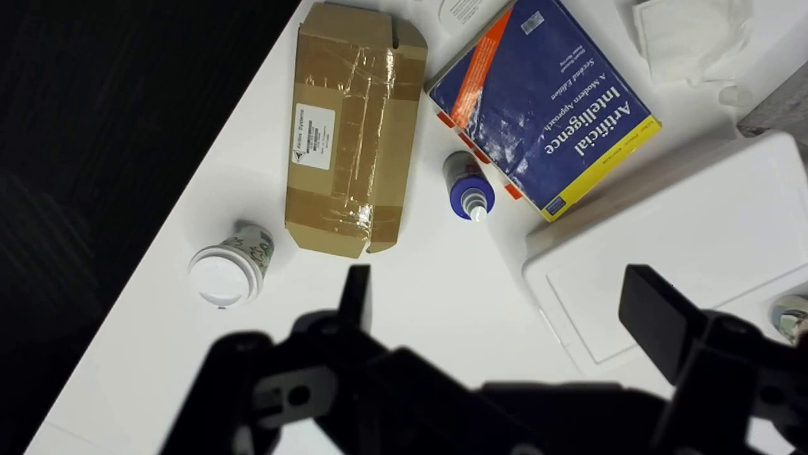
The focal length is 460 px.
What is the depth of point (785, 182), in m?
0.531
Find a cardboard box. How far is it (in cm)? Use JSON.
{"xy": [356, 145], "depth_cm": 57.2}
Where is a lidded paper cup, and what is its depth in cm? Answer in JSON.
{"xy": [235, 265], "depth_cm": 55.9}
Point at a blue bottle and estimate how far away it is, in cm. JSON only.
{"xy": [466, 184], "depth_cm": 50.8}
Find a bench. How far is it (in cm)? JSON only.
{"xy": [442, 291], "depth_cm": 71.1}
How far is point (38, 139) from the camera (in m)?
1.433
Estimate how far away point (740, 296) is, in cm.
58.4
